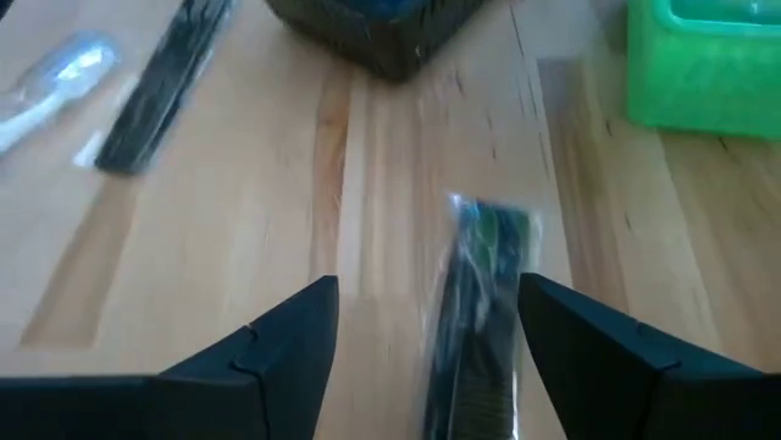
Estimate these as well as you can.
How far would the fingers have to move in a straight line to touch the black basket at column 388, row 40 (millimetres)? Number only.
118
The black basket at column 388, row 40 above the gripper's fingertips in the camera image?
yes
